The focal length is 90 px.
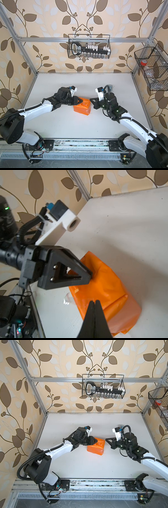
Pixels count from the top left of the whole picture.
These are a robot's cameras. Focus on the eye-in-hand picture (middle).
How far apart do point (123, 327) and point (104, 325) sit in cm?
17.4

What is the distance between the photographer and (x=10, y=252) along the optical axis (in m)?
0.18

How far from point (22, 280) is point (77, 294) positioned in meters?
0.09

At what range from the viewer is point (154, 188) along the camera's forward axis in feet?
1.28

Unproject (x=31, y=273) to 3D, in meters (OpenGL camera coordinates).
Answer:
(-0.079, -0.027, -0.154)

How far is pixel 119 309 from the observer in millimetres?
138

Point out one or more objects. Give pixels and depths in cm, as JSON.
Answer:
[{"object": "paper", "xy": [109, 293], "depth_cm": 14.6}]

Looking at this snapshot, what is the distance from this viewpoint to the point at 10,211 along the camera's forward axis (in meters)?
0.17

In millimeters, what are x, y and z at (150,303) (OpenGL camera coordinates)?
(159, -111, -210)

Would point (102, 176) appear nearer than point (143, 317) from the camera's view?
No

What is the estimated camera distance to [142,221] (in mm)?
336

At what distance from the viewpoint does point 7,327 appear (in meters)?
0.42

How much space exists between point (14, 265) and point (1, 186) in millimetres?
563

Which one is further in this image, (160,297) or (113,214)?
(113,214)

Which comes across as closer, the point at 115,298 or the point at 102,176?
the point at 115,298

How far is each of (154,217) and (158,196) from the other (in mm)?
117

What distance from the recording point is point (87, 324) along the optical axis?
6.4 centimetres

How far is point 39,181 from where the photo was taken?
0.60 metres
